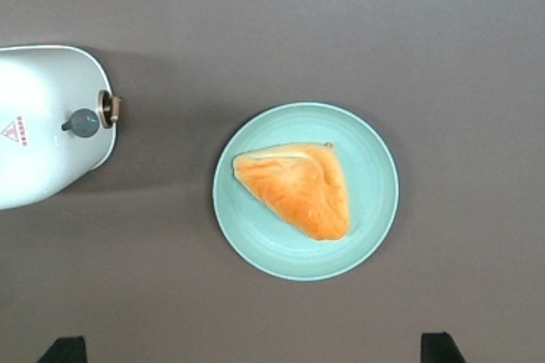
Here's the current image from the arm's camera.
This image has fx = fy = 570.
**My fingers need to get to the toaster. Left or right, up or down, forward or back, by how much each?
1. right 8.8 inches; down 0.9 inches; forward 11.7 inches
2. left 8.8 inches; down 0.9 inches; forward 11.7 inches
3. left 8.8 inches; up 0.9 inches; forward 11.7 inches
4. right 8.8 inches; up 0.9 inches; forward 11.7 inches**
3

